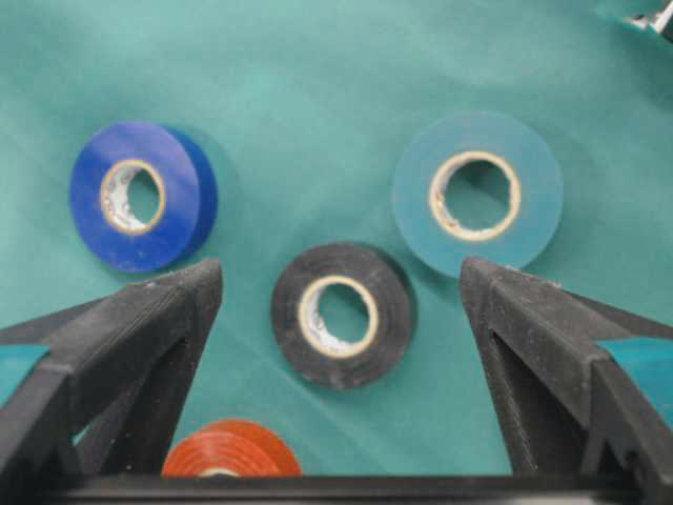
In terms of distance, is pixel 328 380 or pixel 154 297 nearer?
pixel 154 297

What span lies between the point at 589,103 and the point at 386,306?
12.1 centimetres

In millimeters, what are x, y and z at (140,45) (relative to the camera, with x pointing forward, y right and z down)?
(345, -97, -105)

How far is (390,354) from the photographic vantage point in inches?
11.63

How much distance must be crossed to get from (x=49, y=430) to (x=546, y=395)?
91 mm

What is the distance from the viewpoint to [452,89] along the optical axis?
11.68 inches

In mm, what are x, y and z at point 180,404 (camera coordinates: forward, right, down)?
(140, -31, 33)

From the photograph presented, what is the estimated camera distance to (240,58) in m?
0.328

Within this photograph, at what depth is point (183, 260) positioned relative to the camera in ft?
1.120

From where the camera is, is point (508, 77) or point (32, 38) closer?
point (508, 77)

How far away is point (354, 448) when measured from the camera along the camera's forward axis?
32.4 centimetres

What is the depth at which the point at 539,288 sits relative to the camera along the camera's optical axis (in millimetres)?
132

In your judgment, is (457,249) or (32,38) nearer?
(457,249)

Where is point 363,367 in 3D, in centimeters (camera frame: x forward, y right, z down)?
(30.0, 1.6, 5.4)

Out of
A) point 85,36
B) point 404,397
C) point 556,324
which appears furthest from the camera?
point 85,36

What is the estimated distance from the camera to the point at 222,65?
1.088 feet

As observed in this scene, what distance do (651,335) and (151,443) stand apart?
9.0cm

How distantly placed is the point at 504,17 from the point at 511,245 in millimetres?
99

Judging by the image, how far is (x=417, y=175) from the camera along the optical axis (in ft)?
0.943

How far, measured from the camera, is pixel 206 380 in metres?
0.347

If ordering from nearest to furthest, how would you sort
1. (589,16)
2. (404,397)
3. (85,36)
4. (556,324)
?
1. (556,324)
2. (589,16)
3. (404,397)
4. (85,36)

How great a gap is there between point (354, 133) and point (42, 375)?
0.776 feet

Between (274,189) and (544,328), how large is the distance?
0.749 ft
